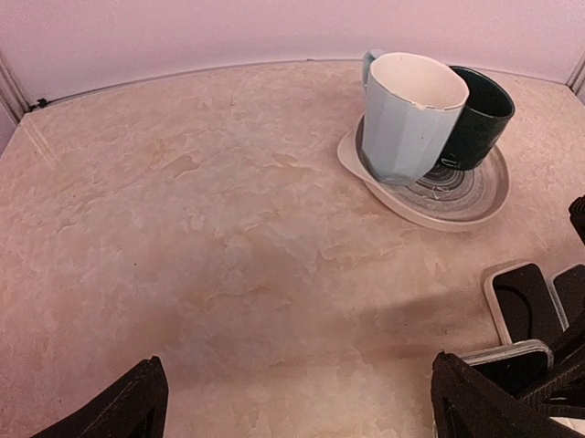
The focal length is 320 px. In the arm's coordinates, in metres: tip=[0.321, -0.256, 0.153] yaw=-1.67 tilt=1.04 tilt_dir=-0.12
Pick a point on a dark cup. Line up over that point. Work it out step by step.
Dark cup: at (468, 157)
Going straight down, the gripper lands at: (288, 396)
Gap right in the picture ≈ 0.189 m
Gap up in the picture ≈ 0.210 m
Picture right, in the arm's axes = (cos(yaw), sin(yaw)) = (cos(-1.67), sin(-1.67)) = (-0.099, -0.995)
Picture up, in the arm's axes = (-sin(yaw), cos(yaw)) = (0.995, -0.099)
Move = gap right × picture right + gap up × picture up = 0.189 × (-0.099, -0.995) + 0.210 × (0.995, -0.099) = (0.190, -0.209) m
Goal = tip + move = (0.321, -0.256) + (0.190, -0.209) = (0.511, -0.465) m
Distance to move = √(0.190² + (-0.209)²) = 0.282 m
Lined up before the move (within 0.02 m)? 0.282 ≥ 0.02, so no
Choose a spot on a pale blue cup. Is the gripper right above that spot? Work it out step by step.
Pale blue cup: at (400, 119)
Going straight down, the gripper lands at: (288, 396)
Gap right in the picture ≈ 0.083 m
Gap up in the picture ≈ 0.177 m
Picture right, in the arm's axes = (cos(yaw), sin(yaw)) = (cos(-1.67), sin(-1.67)) = (-0.099, -0.995)
Picture up, in the arm's axes = (-sin(yaw), cos(yaw)) = (0.995, -0.099)
Move = gap right × picture right + gap up × picture up = 0.083 × (-0.099, -0.995) + 0.177 × (0.995, -0.099) = (0.168, -0.100) m
Goal = tip + move = (0.321, -0.256) + (0.168, -0.100) = (0.489, -0.356) m
Distance to move = √(0.168² + (-0.100)²) = 0.196 m
Lined up (within 0.02 m)? 0.196 ≥ 0.02, so no
